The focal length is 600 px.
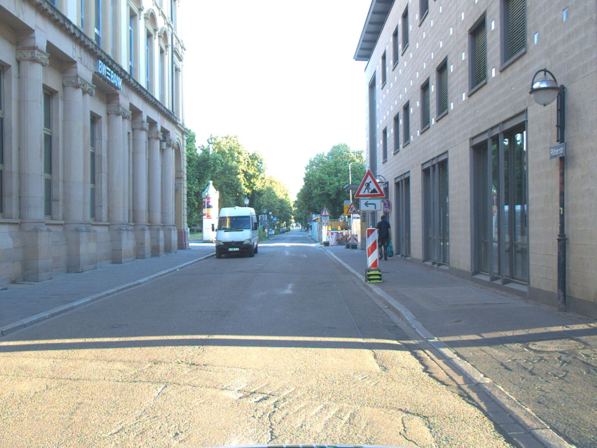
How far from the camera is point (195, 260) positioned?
26.9 m

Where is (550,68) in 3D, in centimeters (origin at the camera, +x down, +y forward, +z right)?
(-256, 1053, 436)

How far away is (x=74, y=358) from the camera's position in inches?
285

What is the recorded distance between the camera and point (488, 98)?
545 inches

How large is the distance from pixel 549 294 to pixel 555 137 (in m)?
2.58

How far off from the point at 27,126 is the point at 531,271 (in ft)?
42.0

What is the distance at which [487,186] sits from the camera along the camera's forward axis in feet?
49.9

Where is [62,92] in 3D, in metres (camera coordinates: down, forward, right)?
(-3.96, 18.79, -7.43)

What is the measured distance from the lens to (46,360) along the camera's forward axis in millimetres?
7198

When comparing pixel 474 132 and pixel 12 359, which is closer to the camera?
pixel 12 359

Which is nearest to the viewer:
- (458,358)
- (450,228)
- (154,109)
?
(458,358)

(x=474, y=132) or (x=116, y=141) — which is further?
(x=116, y=141)

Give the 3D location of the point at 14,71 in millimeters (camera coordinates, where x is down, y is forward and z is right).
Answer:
(-3819, 15615, -7460)

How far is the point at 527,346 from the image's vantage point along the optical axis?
7.52 m

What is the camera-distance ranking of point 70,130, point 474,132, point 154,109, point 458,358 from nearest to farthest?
point 458,358
point 474,132
point 70,130
point 154,109

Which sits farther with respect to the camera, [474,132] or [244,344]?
[474,132]

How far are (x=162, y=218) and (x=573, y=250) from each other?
84.3 ft

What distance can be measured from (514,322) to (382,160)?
22.7 meters

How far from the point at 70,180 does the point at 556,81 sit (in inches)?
567

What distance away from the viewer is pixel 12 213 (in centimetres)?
1552

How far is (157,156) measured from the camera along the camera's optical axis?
97.7 feet

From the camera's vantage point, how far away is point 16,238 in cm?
1546

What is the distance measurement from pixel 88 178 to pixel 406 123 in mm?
12706
